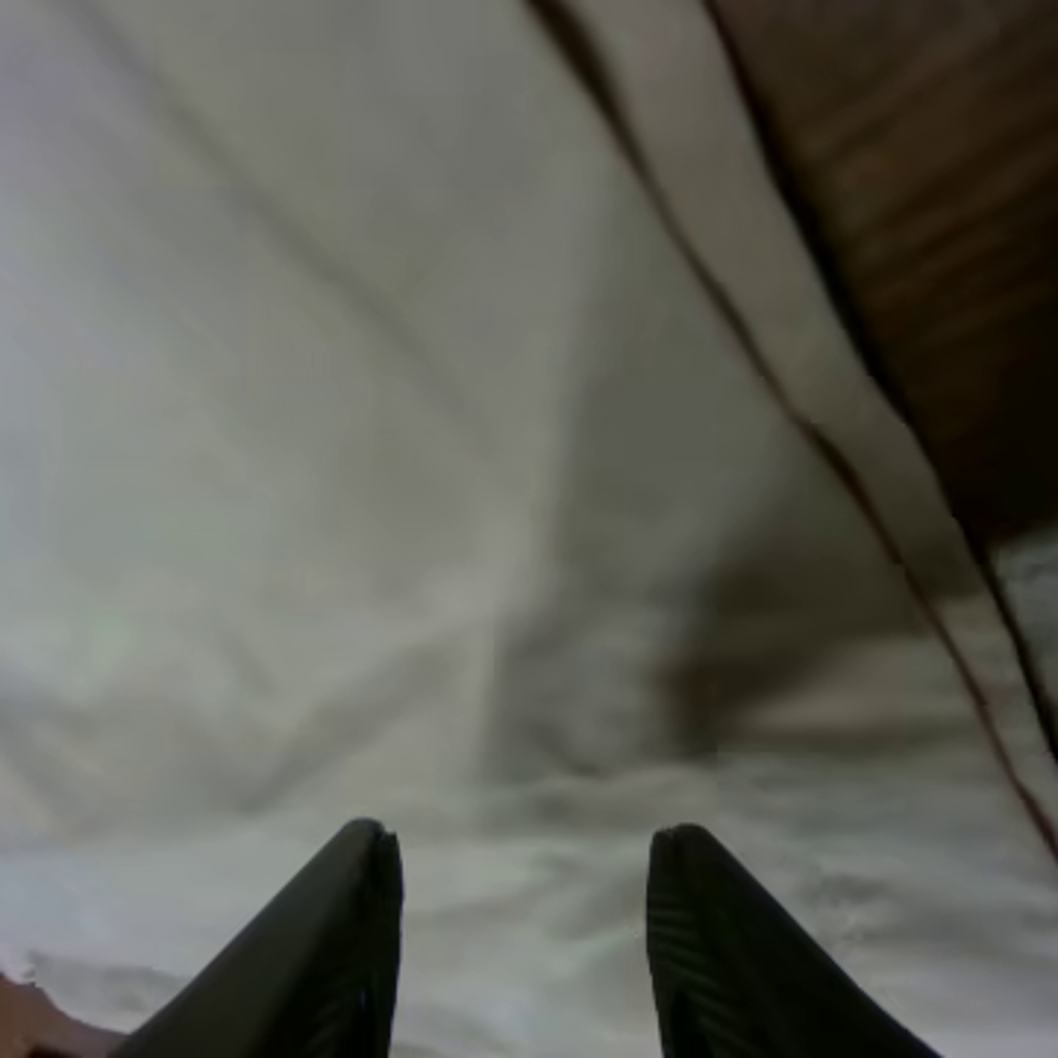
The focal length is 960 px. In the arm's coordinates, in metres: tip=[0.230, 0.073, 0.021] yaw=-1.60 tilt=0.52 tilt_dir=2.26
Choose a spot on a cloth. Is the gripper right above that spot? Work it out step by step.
Cloth: pixel (257, 465)
Where the gripper would land: (630, 637)
Offset right in the image ≈ -0.053 m
Offset up in the image ≈ 0.008 m
Image right, in the arm's axes = (cos(yaw), sin(yaw)) = (cos(-1.60), sin(-1.60)) = (-0.029, -1.000)
Image up, in the arm's axes = (-sin(yaw), cos(yaw)) = (1.000, -0.029)
Move = offset right × image right + offset up × image up = -0.053 × (-0.029, -1.000) + 0.008 × (1.000, -0.029) = (0.010, 0.053) m
Goal = tip + move = (0.230, 0.073) + (0.010, 0.053) = (0.240, 0.126) m
Length of the move = √(0.010² + 0.053²) = 0.054 m
Lined up (within 0.02 m)? 0.054 ≥ 0.02, so no
